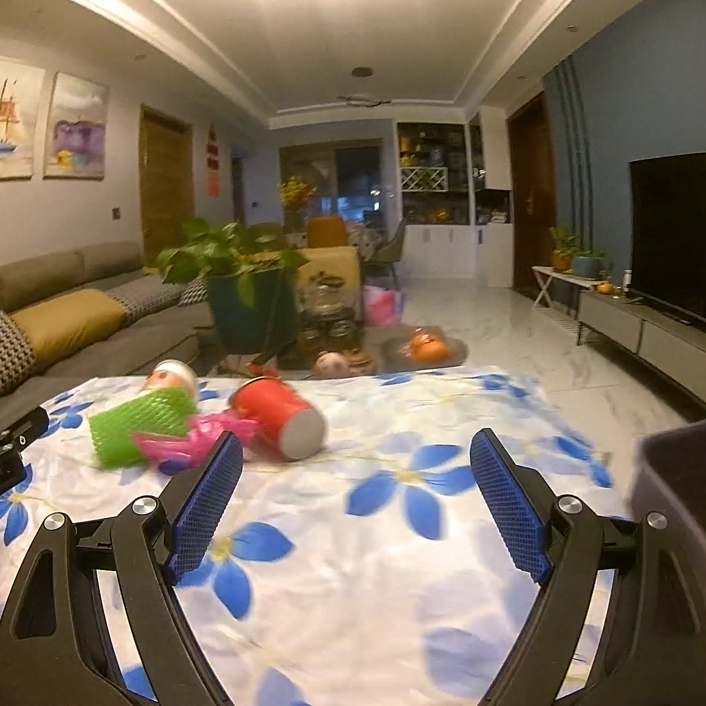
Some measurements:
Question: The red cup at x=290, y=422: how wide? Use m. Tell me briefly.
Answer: 0.054 metres wide.

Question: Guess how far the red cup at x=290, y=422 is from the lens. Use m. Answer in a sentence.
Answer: The camera is 0.291 metres from the red cup at x=290, y=422.

